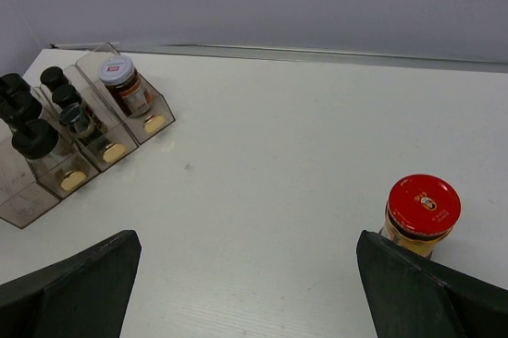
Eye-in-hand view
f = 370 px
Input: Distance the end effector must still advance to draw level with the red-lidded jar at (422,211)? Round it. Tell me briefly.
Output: Approximately 13 cm.
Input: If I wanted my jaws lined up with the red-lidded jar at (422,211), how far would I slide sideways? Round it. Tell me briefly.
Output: Just about 17 cm right.
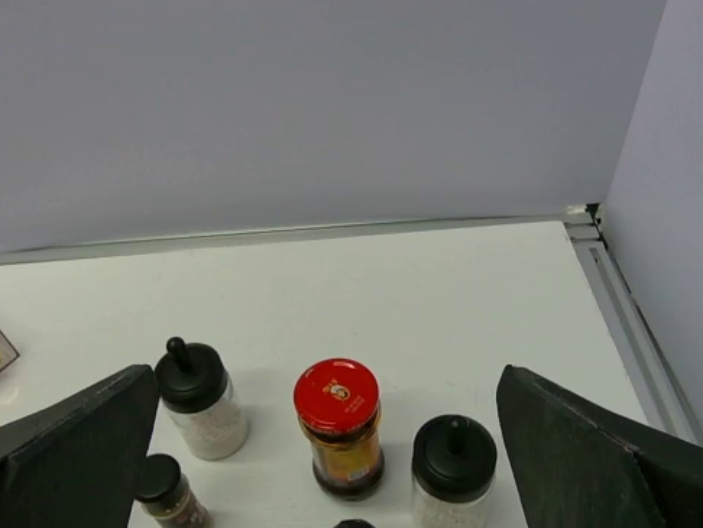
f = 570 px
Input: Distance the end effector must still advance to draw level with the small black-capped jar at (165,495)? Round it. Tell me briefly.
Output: Approximately 8 cm.
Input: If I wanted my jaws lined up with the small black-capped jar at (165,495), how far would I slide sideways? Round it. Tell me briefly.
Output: Just about 12 cm left.
